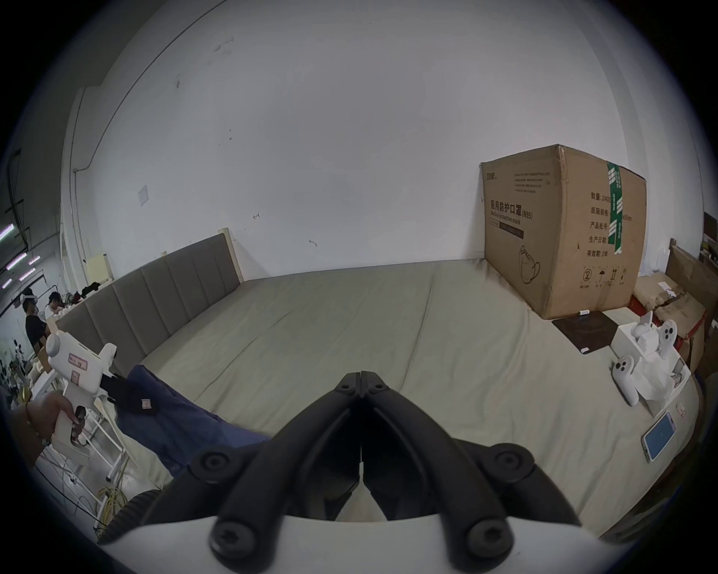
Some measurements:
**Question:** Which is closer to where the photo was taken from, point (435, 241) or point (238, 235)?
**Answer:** point (435, 241)

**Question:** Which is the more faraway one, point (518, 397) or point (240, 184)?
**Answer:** point (240, 184)

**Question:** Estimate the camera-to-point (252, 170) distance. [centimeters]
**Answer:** 102.2

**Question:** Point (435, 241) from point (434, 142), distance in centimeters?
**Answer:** 50.6

